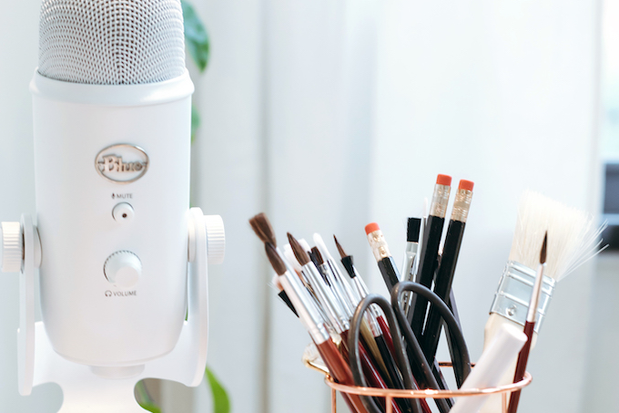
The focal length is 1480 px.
Report the point-to-point distance between the black pencil at (448, 266) and the paintbrush at (530, 342). about 47mm
Distance, the white microphone at (113, 291) to the surface at (110, 160)? about 59mm
Depth of the paintbrush at (530, 342) from the viewer? about 611mm
Give an estimate of the distance between the surface at (91, 164) and the surface at (153, 8). about 74mm
